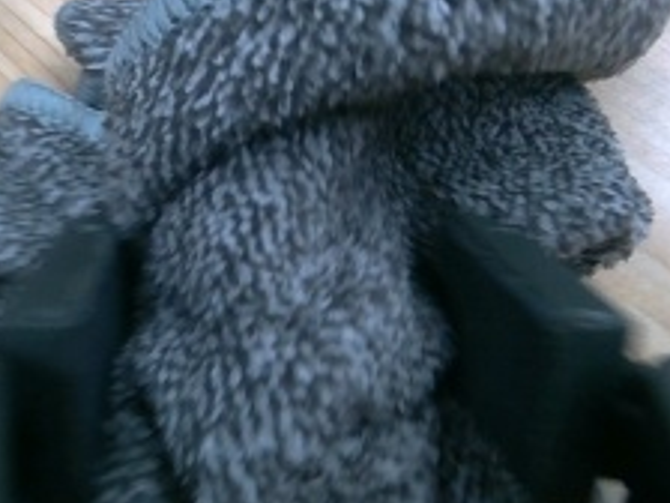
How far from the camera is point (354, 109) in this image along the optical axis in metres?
0.088

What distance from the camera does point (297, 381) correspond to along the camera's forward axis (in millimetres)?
76

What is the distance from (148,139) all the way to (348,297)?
0.109 feet

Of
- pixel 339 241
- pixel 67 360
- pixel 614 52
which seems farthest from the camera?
pixel 614 52

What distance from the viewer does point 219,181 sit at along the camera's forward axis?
0.272 feet

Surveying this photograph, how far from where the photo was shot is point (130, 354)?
3.26 inches

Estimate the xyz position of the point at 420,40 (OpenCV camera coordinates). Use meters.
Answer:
(0.010, -0.027, 0.083)

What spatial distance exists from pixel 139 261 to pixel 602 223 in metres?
0.068

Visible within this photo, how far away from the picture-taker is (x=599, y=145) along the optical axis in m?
0.106

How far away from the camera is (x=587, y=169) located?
0.340ft

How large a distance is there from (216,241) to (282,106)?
0.019 m

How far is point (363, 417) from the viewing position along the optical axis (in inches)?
3.13

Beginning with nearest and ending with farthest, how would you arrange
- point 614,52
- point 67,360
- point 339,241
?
point 67,360 → point 339,241 → point 614,52

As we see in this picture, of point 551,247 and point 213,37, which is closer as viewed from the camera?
point 213,37

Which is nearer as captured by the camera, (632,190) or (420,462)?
(420,462)

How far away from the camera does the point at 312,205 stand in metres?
0.084

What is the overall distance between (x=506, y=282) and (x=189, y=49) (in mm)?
48

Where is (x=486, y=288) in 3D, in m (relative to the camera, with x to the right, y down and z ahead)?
(0.018, 0.005, 0.085)

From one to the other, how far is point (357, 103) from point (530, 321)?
0.035m

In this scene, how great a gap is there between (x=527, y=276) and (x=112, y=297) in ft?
0.168

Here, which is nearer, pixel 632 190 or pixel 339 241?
pixel 339 241

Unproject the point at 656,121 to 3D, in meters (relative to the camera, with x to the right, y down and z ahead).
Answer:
(0.069, -0.029, 0.152)

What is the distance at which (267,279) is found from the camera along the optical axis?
79 millimetres
